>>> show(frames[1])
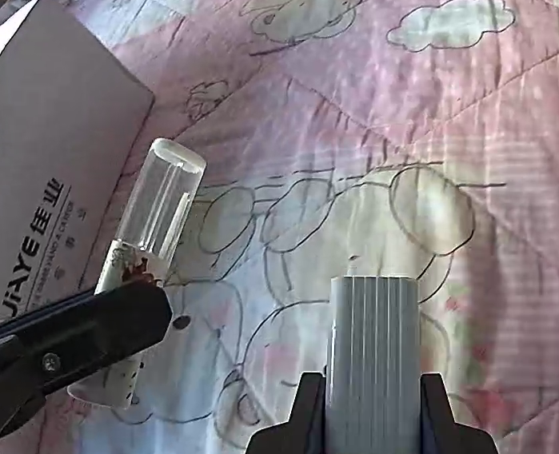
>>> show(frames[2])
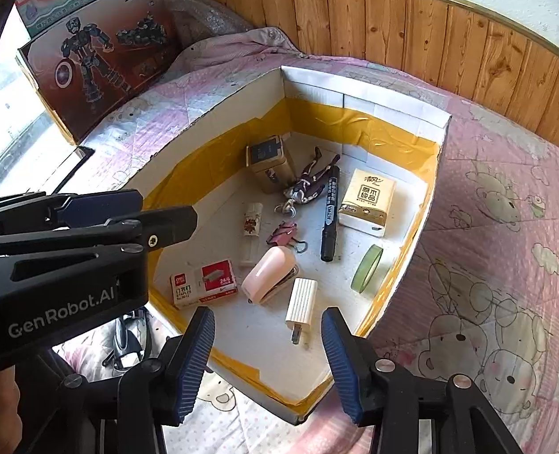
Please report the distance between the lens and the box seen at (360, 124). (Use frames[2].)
About 12.5 inches.
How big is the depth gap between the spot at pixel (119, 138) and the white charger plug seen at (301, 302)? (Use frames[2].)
Something like 10.5 inches.
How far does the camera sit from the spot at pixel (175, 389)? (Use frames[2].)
Close to 2.6 inches.
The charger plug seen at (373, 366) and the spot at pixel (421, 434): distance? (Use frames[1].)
Estimated: 0.7 inches.
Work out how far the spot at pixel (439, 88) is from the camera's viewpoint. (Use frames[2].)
Roughly 19.1 inches.
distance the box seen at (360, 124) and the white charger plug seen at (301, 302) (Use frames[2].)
That's roughly 9.0 inches.
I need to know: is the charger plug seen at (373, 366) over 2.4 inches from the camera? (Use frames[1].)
Yes
